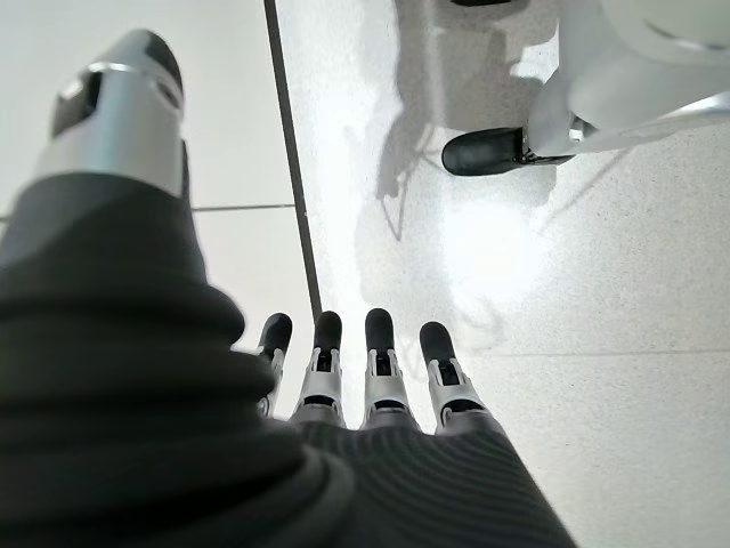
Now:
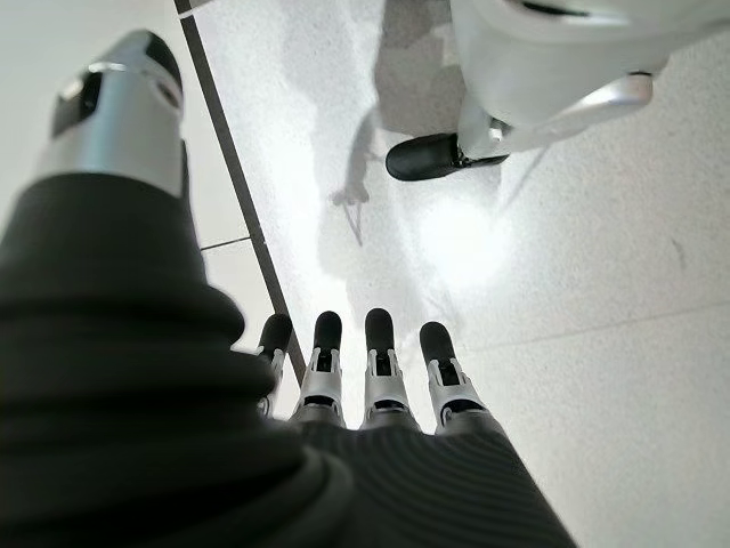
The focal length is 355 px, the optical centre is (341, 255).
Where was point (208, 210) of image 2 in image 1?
[260, 168]
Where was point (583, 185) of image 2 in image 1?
[647, 203]
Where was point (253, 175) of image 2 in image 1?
[304, 143]
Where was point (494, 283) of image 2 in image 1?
[533, 290]
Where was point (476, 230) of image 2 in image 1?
[524, 232]
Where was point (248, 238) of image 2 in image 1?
[293, 205]
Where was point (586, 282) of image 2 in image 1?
[633, 304]
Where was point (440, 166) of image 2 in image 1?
[501, 161]
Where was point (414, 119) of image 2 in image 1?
[479, 108]
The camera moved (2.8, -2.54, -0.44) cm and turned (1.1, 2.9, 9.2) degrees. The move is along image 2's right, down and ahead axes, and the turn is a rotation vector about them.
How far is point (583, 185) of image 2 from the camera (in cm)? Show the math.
Same point in image 1: (647, 203)
Lens distortion: too large to triangulate
Depth ≈ 54.4 cm
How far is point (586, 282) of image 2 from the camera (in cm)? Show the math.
Same point in image 1: (633, 304)
Lens distortion: too large to triangulate
Depth ≈ 54.5 cm
